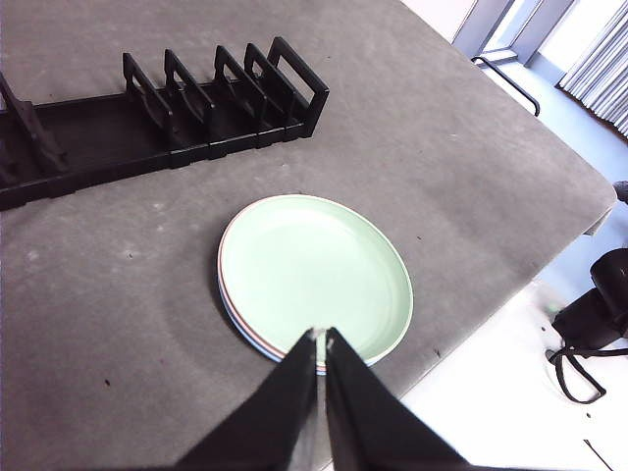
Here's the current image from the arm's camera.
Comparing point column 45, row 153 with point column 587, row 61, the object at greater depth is point column 587, row 61.
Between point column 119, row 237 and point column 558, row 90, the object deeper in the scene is point column 558, row 90.
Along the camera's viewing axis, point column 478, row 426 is 45 cm out.
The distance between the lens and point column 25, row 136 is 45 cm.
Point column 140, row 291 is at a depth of 41 cm.
